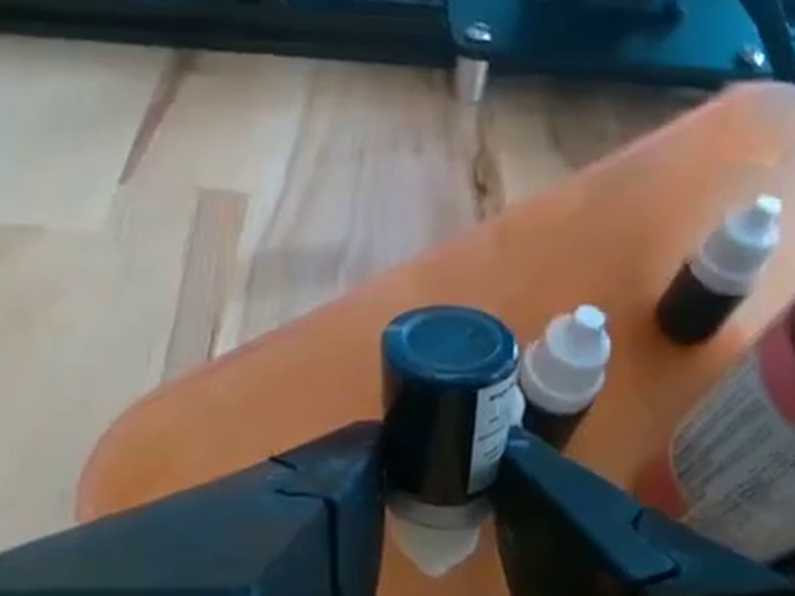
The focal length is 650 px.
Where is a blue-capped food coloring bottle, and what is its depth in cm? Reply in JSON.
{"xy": [443, 407], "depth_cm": 8.5}
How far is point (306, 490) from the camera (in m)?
0.07
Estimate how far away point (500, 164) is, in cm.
21.6
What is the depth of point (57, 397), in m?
0.16
